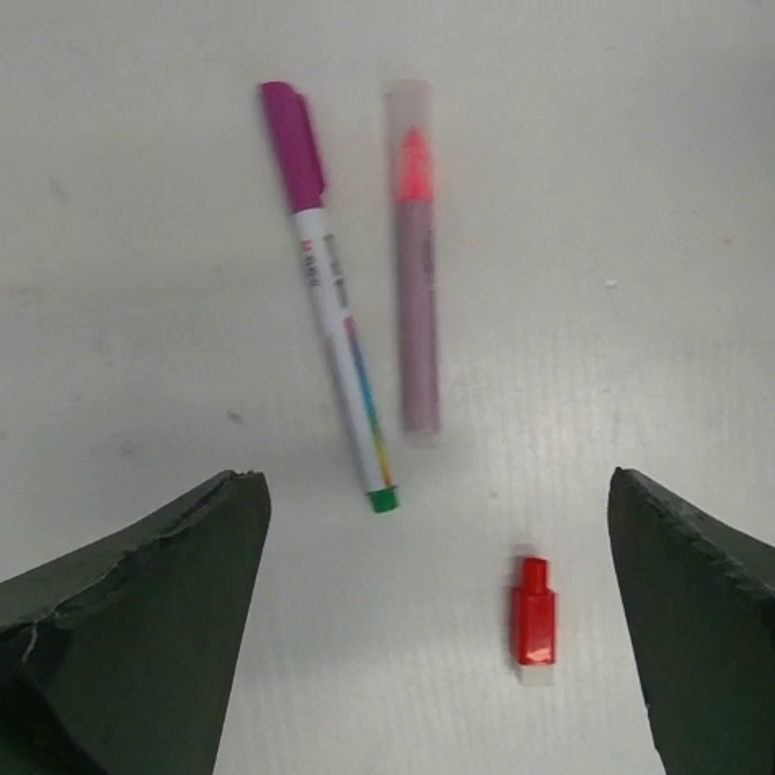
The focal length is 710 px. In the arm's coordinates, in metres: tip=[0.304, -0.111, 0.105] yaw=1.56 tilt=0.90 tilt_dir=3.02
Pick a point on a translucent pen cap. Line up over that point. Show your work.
Translucent pen cap: at (410, 93)
Going straight down, the gripper lands at: (402, 457)
Error right in the picture ≈ 0.003 m
Error up in the picture ≈ 0.122 m
Picture right, in the arm's axes = (cos(yaw), sin(yaw)) = (cos(1.56), sin(1.56)) = (0.011, 1.000)
Picture up, in the arm's axes = (-sin(yaw), cos(yaw)) = (-1.000, 0.011)
Move = error right × picture right + error up × picture up = 0.003 × (0.011, 1.000) + 0.122 × (-1.000, 0.011) = (-0.122, 0.004) m
Target = tip + move = (0.304, -0.111) + (-0.122, 0.004) = (0.182, -0.107) m
Length of the move = √((-0.122)² + 0.004²) = 0.122 m
Lined up to begin with (within 0.02 m)? 0.122 ≥ 0.02, so no
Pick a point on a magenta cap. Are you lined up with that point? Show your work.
Magenta cap: at (286, 105)
Going straight down, the gripper lands at: (402, 457)
Error right in the picture ≈ -0.037 m
Error up in the picture ≈ 0.112 m
Picture right, in the arm's axes = (cos(yaw), sin(yaw)) = (cos(1.56), sin(1.56)) = (0.011, 1.000)
Picture up, in the arm's axes = (-sin(yaw), cos(yaw)) = (-1.000, 0.011)
Move = error right × picture right + error up × picture up = -0.037 × (0.011, 1.000) + 0.112 × (-1.000, 0.011) = (-0.112, -0.036) m
Target = tip + move = (0.304, -0.111) + (-0.112, -0.036) = (0.192, -0.147) m
Length of the move = √((-0.112)² + (-0.036)²) = 0.118 m
Lined up (within 0.02 m)? 0.118 ≥ 0.02, so no
